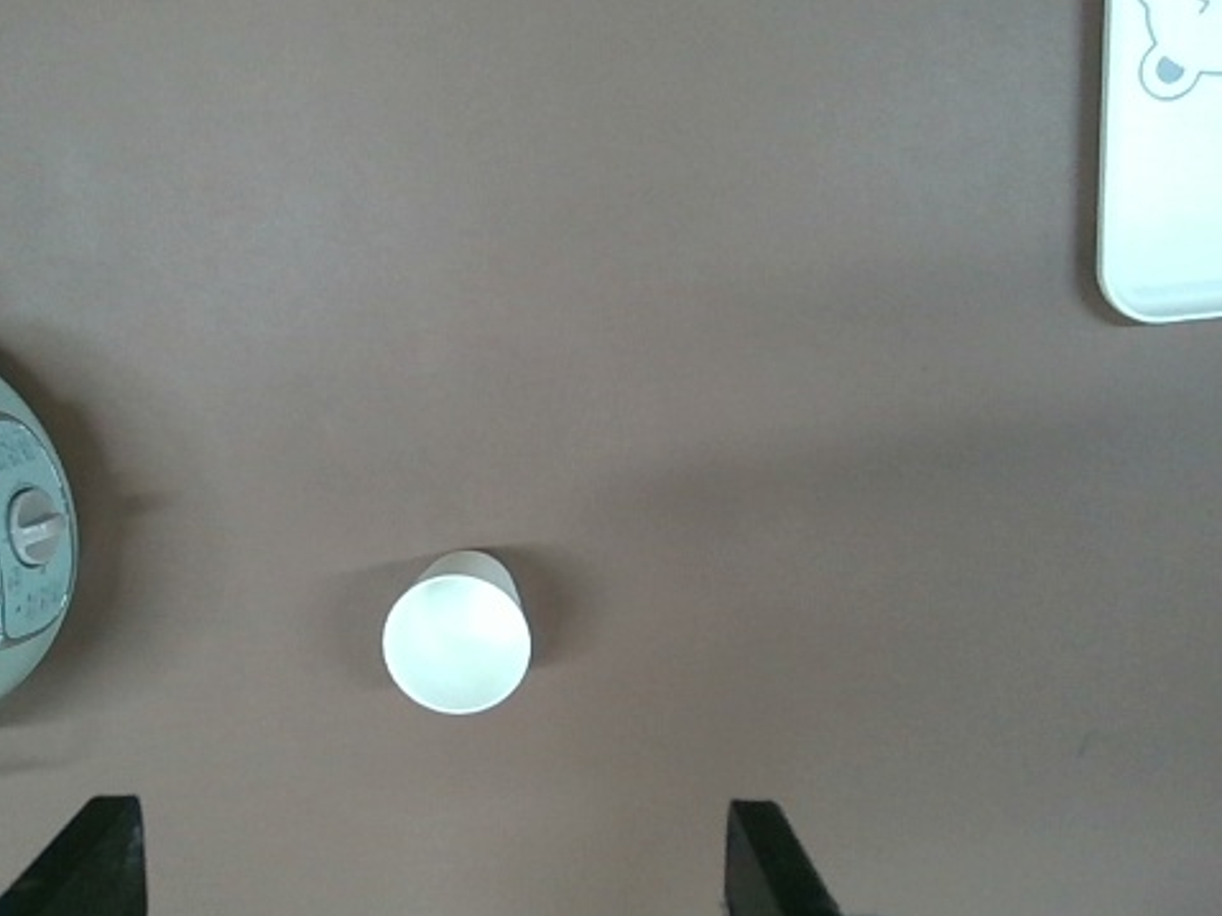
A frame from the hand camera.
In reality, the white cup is 74 millimetres wide.
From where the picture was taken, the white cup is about 503 millimetres away.
